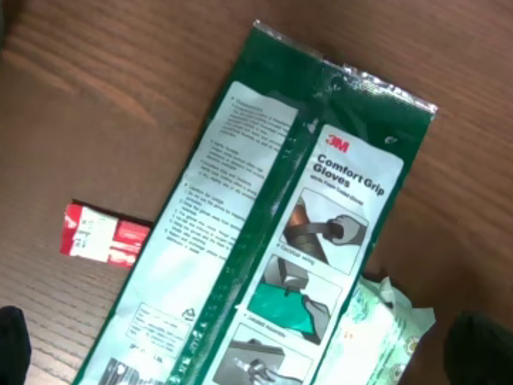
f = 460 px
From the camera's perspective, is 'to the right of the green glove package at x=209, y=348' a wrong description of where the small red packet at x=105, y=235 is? Yes.
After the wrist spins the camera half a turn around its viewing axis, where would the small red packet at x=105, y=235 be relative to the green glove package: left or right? Right.
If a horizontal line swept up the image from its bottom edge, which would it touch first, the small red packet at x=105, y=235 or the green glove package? The green glove package.
